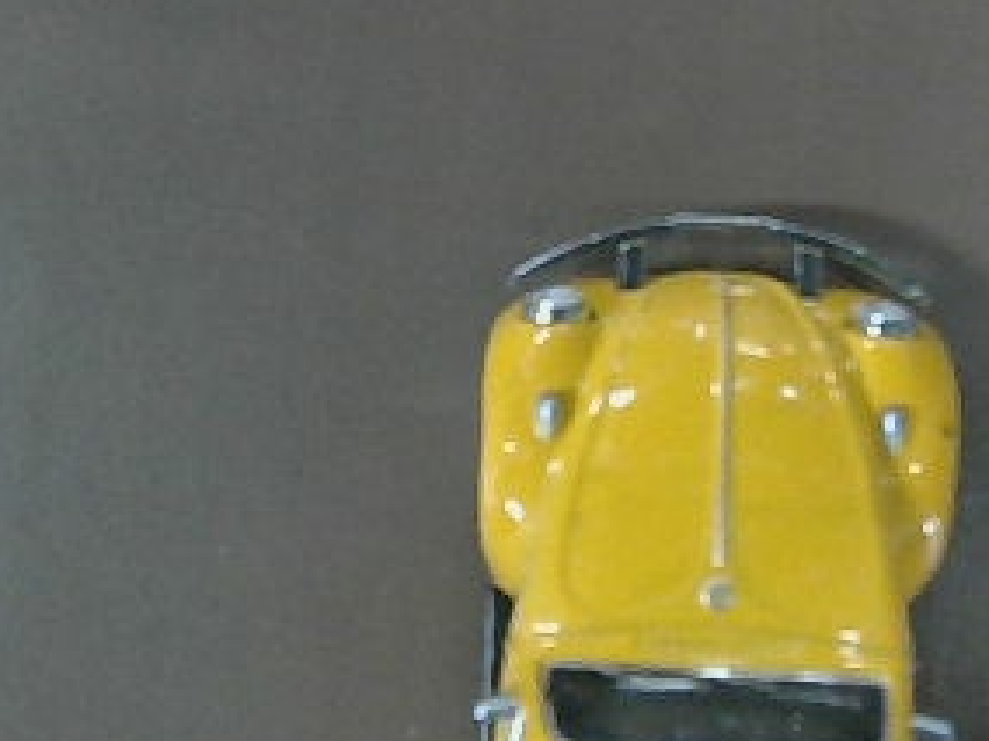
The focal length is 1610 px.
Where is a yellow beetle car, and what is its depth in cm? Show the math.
Location: (715, 391)
Edge pixels: (478, 708), (917, 714)
Size in the image = √((917 − 478)² + (714 − 708)²) = 439 px
Actual size ≈ 4.0 cm
Distance = focal length × actual size / size in the image = 1610 × 4.0 / 439 = 14.7 cm
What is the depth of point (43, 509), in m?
0.183
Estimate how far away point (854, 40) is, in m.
0.180
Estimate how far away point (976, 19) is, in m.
0.180
